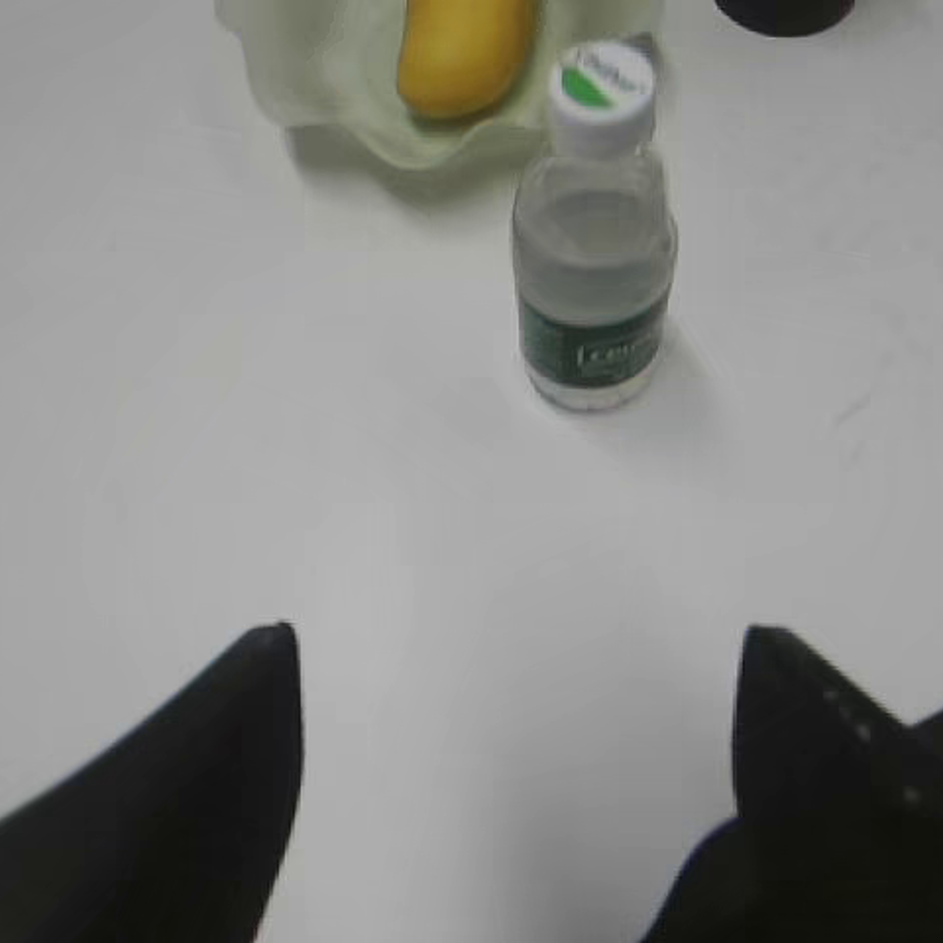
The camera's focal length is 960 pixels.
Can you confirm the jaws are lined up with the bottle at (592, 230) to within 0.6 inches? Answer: No
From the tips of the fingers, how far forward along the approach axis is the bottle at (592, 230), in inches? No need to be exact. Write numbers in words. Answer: Nine inches
